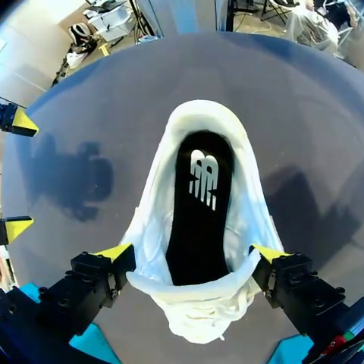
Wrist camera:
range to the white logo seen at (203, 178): 160 mm
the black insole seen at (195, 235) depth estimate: 158 mm
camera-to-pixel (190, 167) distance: 161 mm
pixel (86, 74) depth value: 272 mm
